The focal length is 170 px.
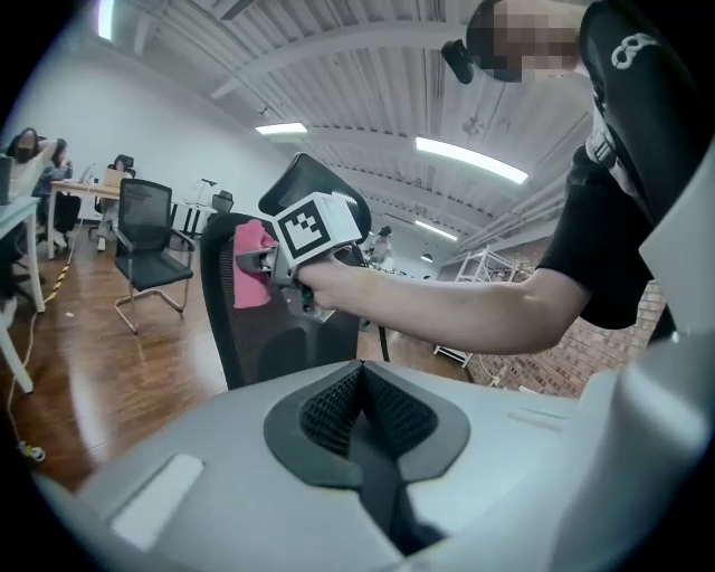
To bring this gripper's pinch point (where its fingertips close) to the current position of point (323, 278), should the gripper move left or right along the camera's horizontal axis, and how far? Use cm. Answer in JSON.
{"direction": "left", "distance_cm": 5.1}

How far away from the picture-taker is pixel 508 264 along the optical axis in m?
2.164

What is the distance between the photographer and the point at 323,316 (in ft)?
0.790

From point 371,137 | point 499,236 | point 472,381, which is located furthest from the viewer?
point 499,236

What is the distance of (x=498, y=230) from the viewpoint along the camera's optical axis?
256.7cm

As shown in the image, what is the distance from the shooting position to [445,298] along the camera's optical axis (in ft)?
0.607

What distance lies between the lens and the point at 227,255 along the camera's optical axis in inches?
10.07

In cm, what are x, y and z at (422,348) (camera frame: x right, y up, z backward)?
(105.2, -107.6, -259.5)

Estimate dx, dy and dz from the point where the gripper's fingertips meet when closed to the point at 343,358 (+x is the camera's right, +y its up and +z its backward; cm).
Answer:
(-5.9, -19.3, -41.6)

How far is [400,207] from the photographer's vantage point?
14.722 feet

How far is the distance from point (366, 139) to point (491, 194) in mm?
2295

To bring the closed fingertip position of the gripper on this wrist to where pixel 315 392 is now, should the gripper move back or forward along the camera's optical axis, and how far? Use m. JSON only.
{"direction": "back", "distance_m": 0.040}

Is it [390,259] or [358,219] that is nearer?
[358,219]

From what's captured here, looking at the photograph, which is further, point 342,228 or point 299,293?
point 299,293

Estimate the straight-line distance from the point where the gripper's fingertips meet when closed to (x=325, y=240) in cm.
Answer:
13.0

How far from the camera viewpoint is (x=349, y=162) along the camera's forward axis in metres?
3.541

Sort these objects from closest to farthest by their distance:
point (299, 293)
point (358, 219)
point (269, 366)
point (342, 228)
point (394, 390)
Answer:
point (394, 390) → point (342, 228) → point (299, 293) → point (269, 366) → point (358, 219)

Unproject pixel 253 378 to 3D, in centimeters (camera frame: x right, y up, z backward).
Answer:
(-22.1, -19.8, -29.0)

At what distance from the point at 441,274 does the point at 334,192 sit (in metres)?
4.882

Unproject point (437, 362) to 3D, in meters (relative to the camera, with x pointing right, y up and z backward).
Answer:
(1.179, -1.201, -2.280)

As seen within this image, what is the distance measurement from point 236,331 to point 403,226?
5.113 m

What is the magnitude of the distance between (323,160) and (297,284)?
4.940m

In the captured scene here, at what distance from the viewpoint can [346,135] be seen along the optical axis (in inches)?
92.67

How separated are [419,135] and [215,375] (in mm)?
2632

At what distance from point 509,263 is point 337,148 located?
12.984ft

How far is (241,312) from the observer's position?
28.4 centimetres

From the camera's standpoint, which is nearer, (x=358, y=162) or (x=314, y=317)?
(x=314, y=317)
